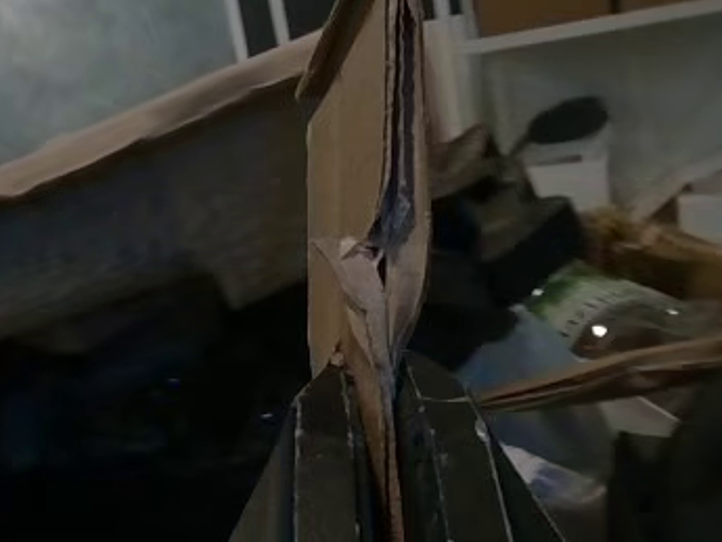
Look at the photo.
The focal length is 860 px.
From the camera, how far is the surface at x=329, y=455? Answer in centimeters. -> 8.0 cm
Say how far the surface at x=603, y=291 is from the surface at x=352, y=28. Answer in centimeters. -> 26.2 cm
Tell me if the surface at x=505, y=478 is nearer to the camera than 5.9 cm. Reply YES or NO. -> NO
